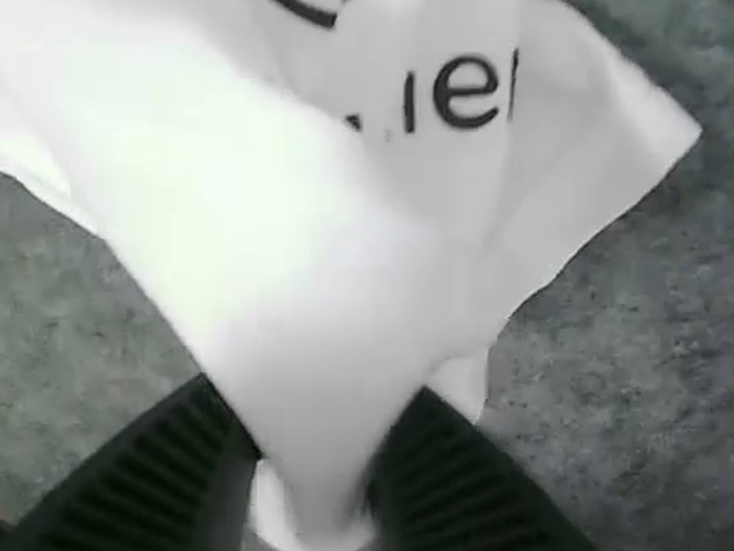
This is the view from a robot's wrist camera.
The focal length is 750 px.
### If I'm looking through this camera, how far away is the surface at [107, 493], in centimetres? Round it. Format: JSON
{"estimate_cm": 9}

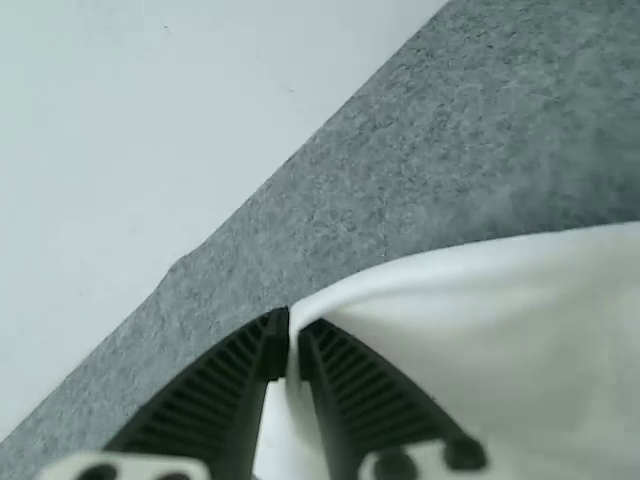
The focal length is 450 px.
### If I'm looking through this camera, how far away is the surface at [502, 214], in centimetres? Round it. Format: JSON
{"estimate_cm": 23}

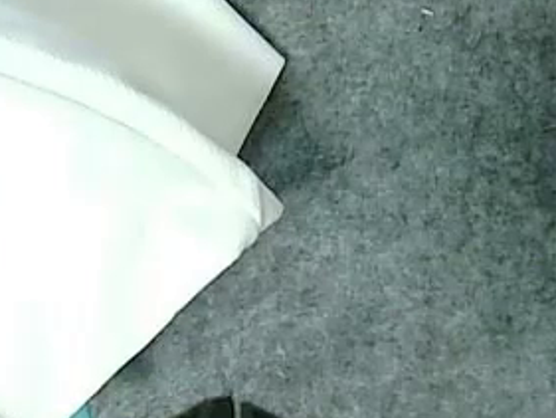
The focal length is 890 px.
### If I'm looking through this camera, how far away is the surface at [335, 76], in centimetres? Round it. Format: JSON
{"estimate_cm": 26}

